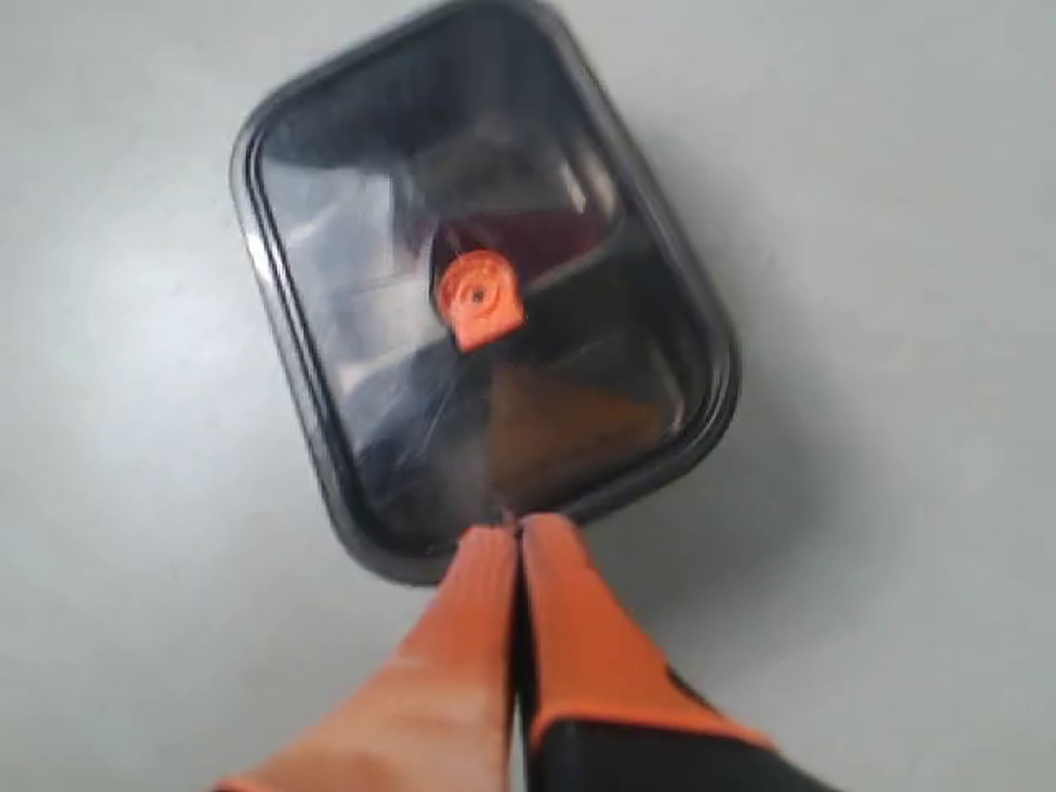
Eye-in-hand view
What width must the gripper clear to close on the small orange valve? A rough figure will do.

Approx. 3 cm.

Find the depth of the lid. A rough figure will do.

Approx. 29 cm.

